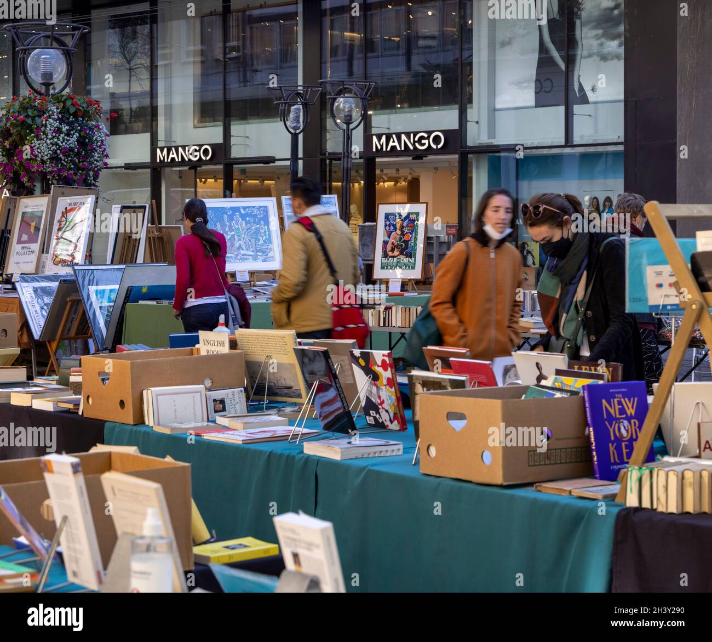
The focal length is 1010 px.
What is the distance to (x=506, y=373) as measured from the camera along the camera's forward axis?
391 centimetres

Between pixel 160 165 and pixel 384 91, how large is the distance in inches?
201

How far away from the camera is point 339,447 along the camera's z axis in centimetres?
323

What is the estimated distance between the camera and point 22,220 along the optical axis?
396 inches

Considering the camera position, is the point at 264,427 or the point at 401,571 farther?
the point at 264,427

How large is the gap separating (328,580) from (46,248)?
9.02 metres

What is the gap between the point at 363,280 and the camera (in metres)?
14.4

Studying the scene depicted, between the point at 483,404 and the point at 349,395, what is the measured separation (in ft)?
4.35

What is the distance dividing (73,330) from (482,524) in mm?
5676

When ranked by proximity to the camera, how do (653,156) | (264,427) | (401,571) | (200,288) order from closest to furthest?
(401,571) → (264,427) → (200,288) → (653,156)

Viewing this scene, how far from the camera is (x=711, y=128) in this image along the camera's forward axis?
1238 cm

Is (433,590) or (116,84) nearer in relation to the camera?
(433,590)

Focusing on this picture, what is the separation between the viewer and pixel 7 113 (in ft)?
35.1

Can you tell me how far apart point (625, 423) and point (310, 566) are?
1.59 metres

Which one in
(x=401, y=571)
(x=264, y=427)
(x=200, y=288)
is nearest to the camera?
(x=401, y=571)

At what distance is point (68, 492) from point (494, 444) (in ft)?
4.05

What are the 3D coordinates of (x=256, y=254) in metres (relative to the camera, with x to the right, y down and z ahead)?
(-1.01, -0.68, 10.18)

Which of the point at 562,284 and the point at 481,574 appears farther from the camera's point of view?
the point at 562,284

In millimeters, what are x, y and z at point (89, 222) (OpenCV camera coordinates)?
(-2485, -914, 9383)

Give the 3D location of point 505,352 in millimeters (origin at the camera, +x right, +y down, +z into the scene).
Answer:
(623, 130, 4184)

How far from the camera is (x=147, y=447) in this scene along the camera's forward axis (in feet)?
12.5

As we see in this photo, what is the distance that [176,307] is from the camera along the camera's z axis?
680 cm

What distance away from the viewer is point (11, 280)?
995 centimetres
